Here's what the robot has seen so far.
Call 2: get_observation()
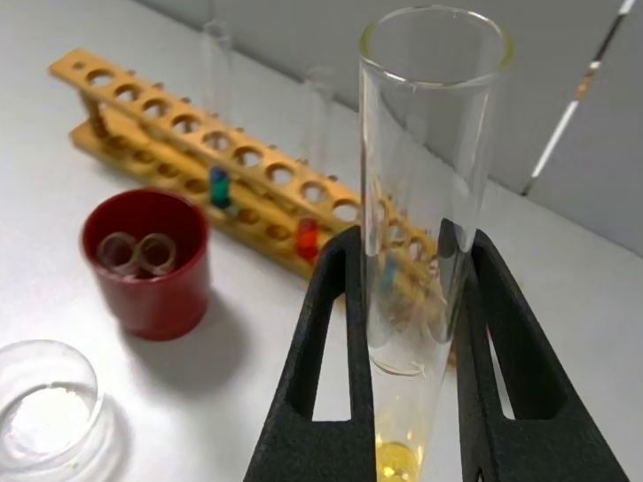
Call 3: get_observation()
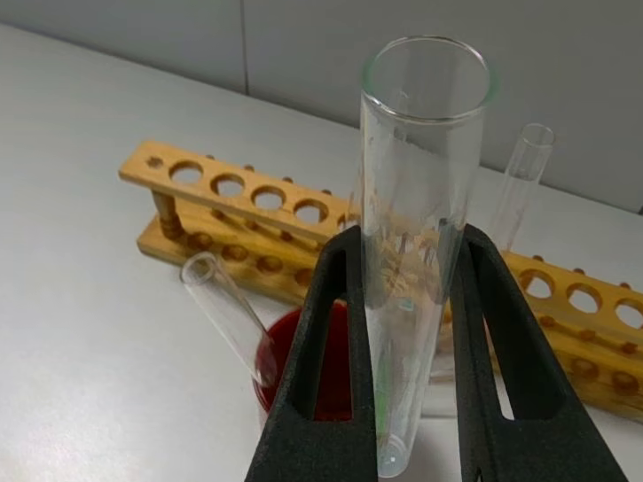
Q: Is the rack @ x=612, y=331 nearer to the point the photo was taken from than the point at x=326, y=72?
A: yes
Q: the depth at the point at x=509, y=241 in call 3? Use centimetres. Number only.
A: 32.4
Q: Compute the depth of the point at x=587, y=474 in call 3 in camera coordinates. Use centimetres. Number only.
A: 6.5
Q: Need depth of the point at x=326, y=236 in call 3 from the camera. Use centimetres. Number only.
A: 36.1
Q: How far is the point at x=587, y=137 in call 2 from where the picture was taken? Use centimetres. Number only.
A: 49.9
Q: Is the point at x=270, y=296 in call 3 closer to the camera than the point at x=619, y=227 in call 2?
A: yes
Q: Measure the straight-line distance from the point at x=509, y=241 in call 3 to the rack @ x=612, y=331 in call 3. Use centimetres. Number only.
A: 8.3
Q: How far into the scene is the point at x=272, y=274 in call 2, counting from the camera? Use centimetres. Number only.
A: 48.7
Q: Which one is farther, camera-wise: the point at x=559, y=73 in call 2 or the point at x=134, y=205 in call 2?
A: point at x=559, y=73 in call 2
